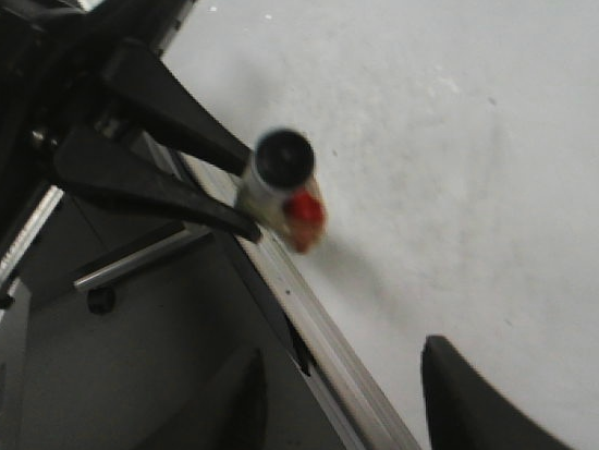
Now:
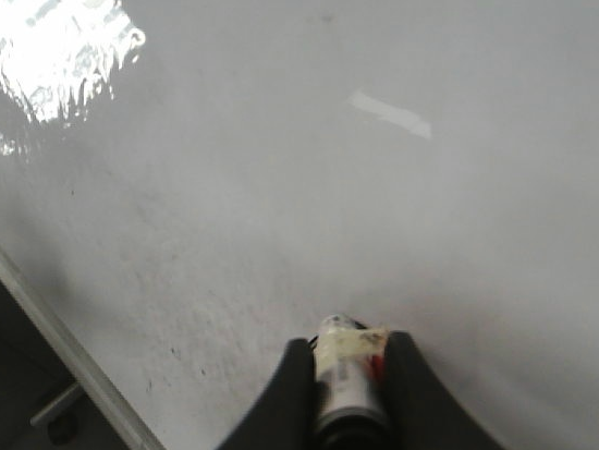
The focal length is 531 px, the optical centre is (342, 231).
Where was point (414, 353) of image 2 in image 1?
on the gripper
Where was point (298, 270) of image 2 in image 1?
[483, 41]
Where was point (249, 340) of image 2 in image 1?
[401, 120]
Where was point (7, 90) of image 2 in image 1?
out of view
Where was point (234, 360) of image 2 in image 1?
[377, 141]
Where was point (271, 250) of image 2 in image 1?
[456, 21]
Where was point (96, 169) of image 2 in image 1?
out of view
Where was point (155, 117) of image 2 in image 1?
out of view
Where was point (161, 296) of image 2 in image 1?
[309, 82]
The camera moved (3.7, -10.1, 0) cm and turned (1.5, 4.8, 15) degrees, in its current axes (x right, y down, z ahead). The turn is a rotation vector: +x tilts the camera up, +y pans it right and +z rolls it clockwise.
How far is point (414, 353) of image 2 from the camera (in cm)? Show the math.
Same point in image 1: it moves with the camera, so can't triangulate
Estimated depth ≈ 10.2 cm
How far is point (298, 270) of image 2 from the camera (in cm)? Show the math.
Same point in image 1: (483, 41)
Lens distortion: small
Corrected for the turn = (483, 41) rotated by (-1.5, -4.8, -15) degrees = (385, 36)
Disparity in y = 36 − 270 = -234 px
Pixels from centre = 36 − 231 = -195 px
Depth = (focal length × move down − pixels from centre × move ahead) ÷ disparity = (531 × (-10.1) − (-195) × 0) ÷ (-234) = (-5363.1 − 0) ÷ (-234) = -5363.1 ÷ (-234) = 22.9 cm
